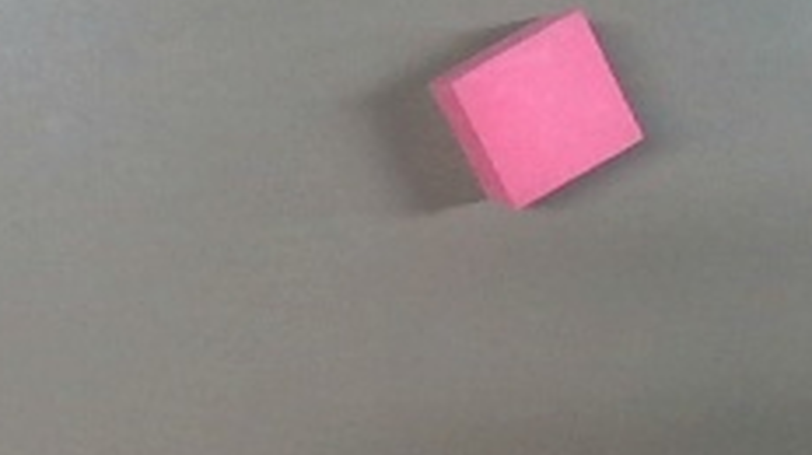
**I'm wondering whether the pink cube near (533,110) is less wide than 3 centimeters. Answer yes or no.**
no

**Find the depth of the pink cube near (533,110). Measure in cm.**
around 54.9 centimeters

